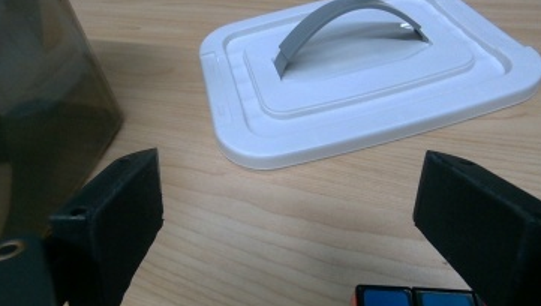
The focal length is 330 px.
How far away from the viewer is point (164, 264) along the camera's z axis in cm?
18.3

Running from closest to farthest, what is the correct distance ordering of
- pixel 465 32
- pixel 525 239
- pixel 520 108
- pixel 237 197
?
pixel 525 239, pixel 237 197, pixel 520 108, pixel 465 32

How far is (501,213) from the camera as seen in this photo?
0.069 metres

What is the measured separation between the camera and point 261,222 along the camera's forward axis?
7.64 inches

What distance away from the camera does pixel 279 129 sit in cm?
22.8

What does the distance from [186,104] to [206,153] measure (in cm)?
5.7

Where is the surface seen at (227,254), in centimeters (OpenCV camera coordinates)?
(-2.5, 5.7, 18.4)

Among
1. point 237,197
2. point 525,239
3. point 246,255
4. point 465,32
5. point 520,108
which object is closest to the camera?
point 525,239

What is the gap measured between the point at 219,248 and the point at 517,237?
149 mm

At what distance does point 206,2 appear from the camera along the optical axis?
1.198 ft

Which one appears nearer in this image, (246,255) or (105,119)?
(246,255)

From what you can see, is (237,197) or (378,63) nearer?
(237,197)

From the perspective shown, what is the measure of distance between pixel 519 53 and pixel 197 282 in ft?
0.895

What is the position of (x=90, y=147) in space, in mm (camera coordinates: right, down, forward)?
(-127, -4, 223)

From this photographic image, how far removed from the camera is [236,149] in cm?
21.6

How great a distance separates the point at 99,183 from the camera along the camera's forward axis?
2.91 inches

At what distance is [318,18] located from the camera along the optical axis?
24.1 cm

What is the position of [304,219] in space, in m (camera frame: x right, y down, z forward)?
(0.020, 0.039, 0.193)

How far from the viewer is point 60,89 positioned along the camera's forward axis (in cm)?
19.2

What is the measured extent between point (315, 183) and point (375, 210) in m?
0.039

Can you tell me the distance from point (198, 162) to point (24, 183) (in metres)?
0.102

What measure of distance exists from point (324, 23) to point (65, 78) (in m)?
0.178

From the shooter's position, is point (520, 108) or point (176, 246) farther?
point (520, 108)
